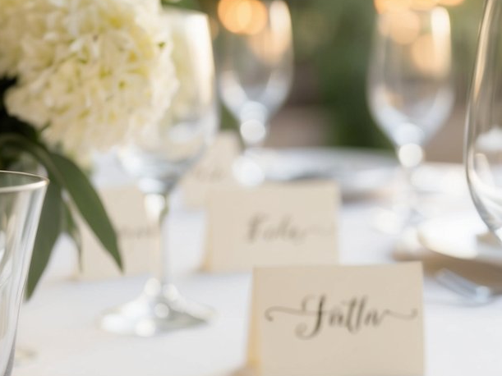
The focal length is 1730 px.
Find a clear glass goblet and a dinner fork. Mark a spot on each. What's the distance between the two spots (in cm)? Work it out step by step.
Clear glass goblet: pixel (165, 174), depth ≈ 99.5 cm
Dinner fork: pixel (468, 287), depth ≈ 108.4 cm
Gap in the image plane ≈ 19.6 cm
Depth gap = 108.4 − 99.5 = 8.9 cm
Distance = √(gap in the image plane² + depth gap²) = √(19.6² + 8.9²) = 21.5 cm
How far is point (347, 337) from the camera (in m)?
0.887
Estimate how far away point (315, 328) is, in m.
0.882
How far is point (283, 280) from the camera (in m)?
0.880
